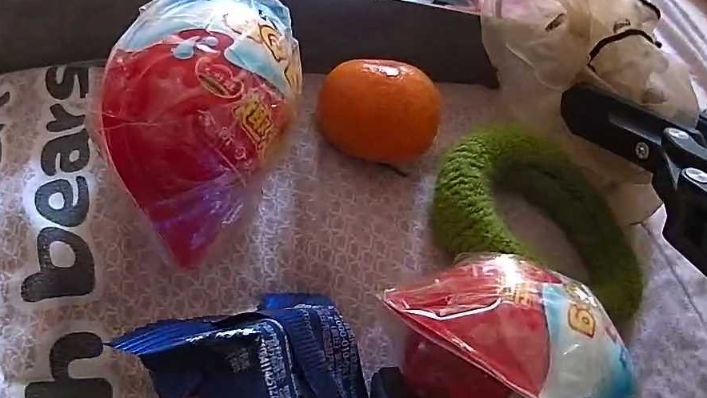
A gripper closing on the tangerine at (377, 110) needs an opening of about 4 centimeters.
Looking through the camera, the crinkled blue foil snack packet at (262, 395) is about 8 centimeters away.
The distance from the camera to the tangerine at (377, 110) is 14 centimeters.
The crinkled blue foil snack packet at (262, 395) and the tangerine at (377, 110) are 9 centimeters apart.
